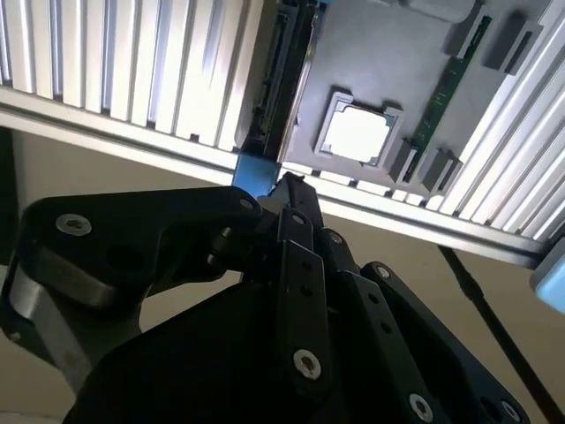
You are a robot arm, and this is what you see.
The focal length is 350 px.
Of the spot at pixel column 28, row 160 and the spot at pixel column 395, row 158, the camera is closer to the spot at pixel column 395, row 158.
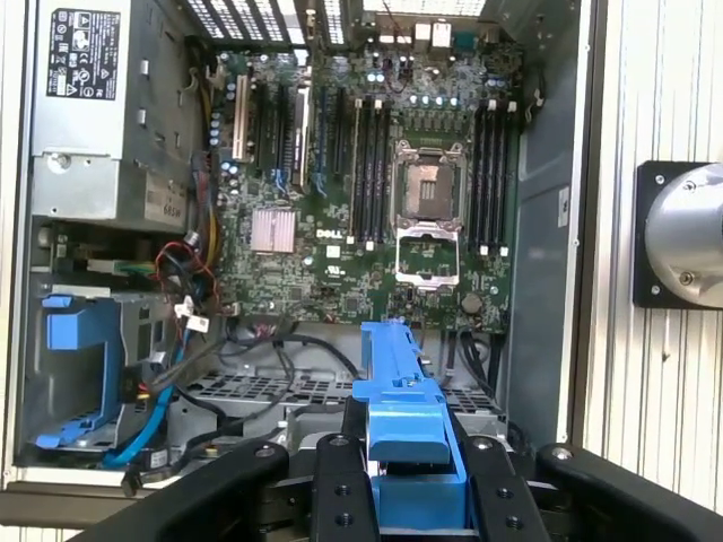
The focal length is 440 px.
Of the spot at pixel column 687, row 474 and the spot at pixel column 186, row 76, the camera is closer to the spot at pixel column 186, row 76.
